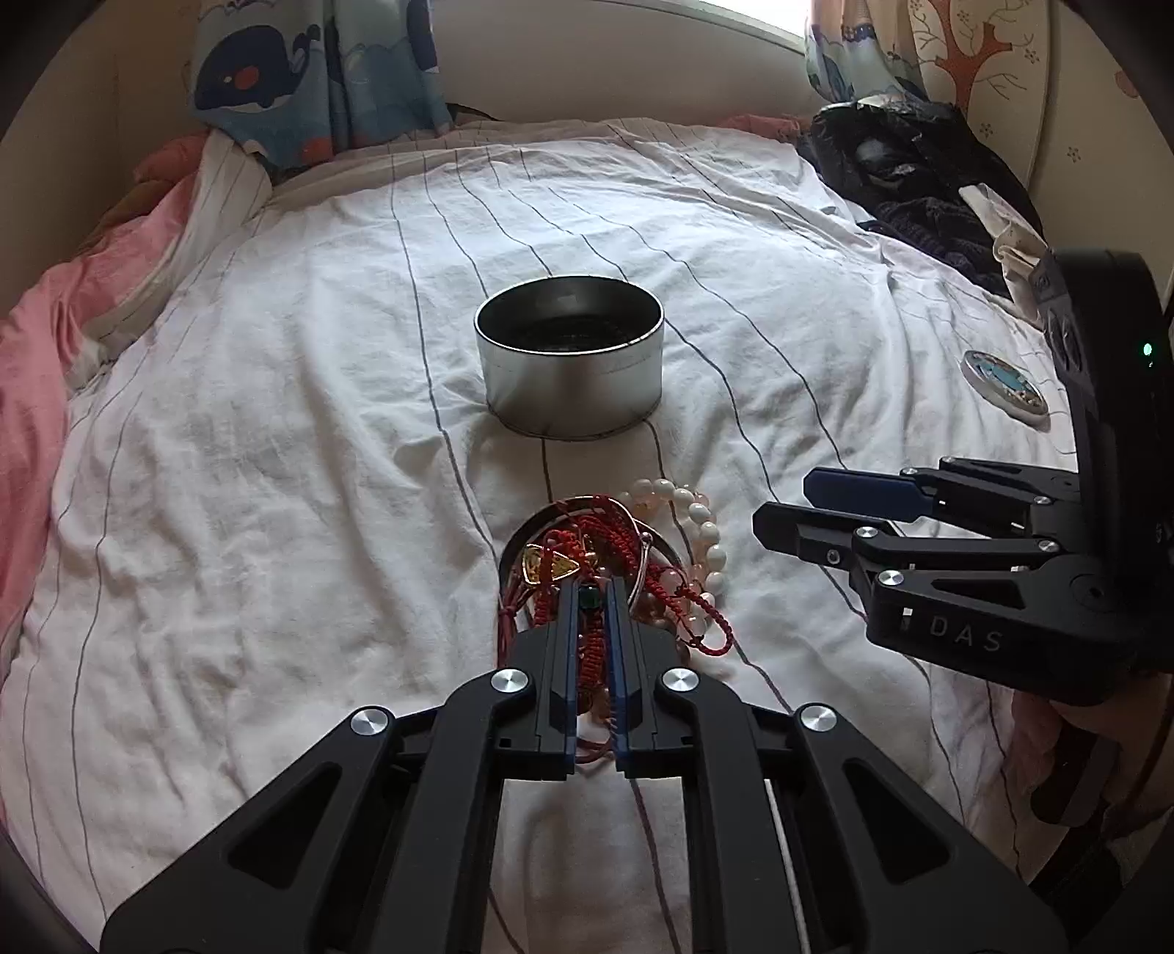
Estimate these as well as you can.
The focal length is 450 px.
Operator: will need to grip the open round silver tin at (573,397), how wide is it
a: 88 mm
b: 140 mm
Robot: a
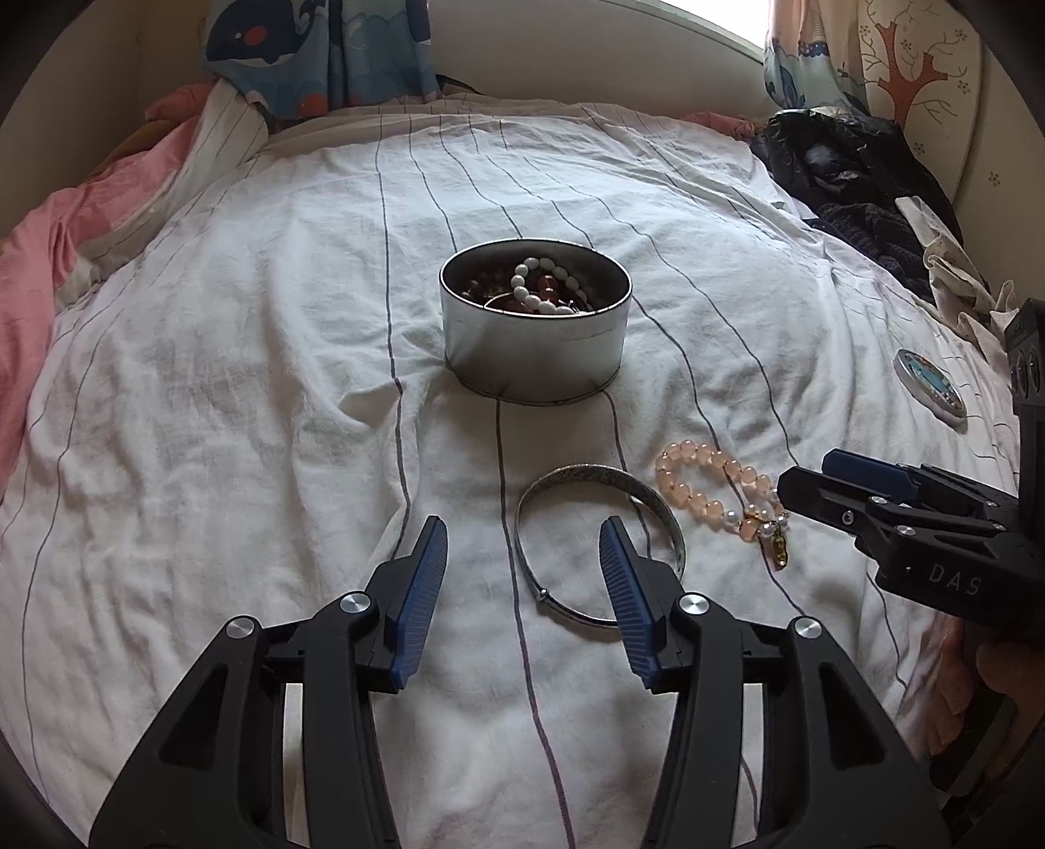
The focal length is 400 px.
Operator: will need to grip the round metal tin at (536,352), how wide is it
a: 87 mm
b: 164 mm
Robot: a
